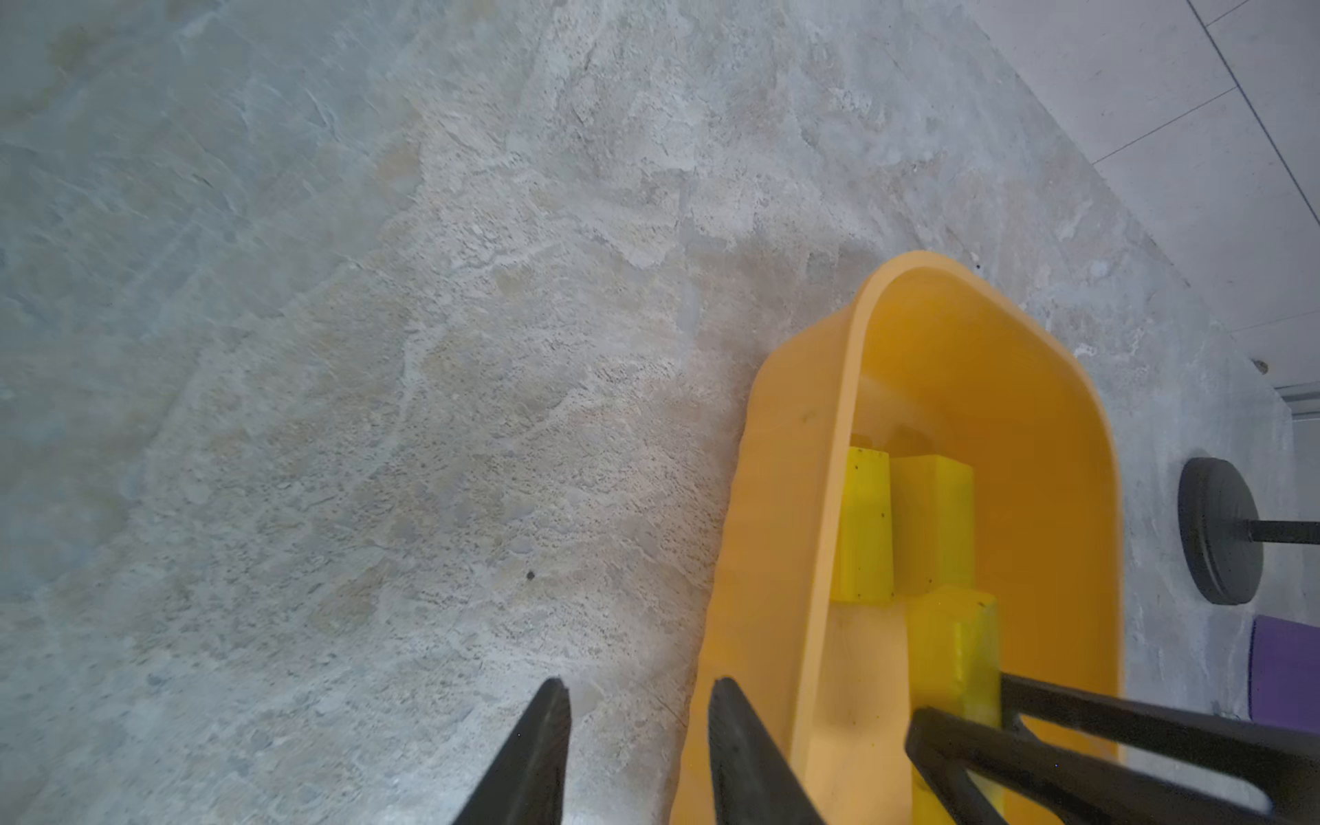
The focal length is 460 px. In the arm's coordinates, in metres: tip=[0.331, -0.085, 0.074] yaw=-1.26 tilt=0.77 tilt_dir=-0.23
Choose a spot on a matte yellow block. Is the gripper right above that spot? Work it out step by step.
Matte yellow block: pixel (863, 551)
Going straight down, the gripper lands at: (556, 628)
Offset right in the image ≈ 0.121 m
Offset up in the image ≈ 0.020 m
Image right, in the arm's axes = (cos(yaw), sin(yaw)) = (cos(-1.26), sin(-1.26)) = (0.306, -0.952)
Image up, in the arm's axes = (-sin(yaw), cos(yaw)) = (0.952, 0.306)
Move = offset right × image right + offset up × image up = 0.121 × (0.306, -0.952) + 0.020 × (0.952, 0.306) = (0.056, -0.109) m
New position = tip + move = (0.331, -0.085) + (0.056, -0.109) = (0.387, -0.194) m
Length of the move = √(0.056² + (-0.109)²) = 0.123 m
Lined up (within 0.02 m)? 0.123 ≥ 0.02, so no
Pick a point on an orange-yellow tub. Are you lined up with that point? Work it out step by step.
Orange-yellow tub: pixel (928, 370)
Going straight down, the gripper lands at: (556, 628)
Offset right in the image ≈ 0.169 m
Offset up in the image ≈ 0.097 m
Image right, in the arm's axes = (cos(yaw), sin(yaw)) = (cos(-1.26), sin(-1.26)) = (0.306, -0.952)
Image up, in the arm's axes = (-sin(yaw), cos(yaw)) = (0.952, 0.306)
Move = offset right × image right + offset up × image up = 0.169 × (0.306, -0.952) + 0.097 × (0.952, 0.306) = (0.144, -0.131) m
New position = tip + move = (0.331, -0.085) + (0.144, -0.131) = (0.475, -0.216) m
Length of the move = √(0.144² + (-0.131)²) = 0.195 m
Lined up (within 0.02 m)? 0.195 ≥ 0.02, so no
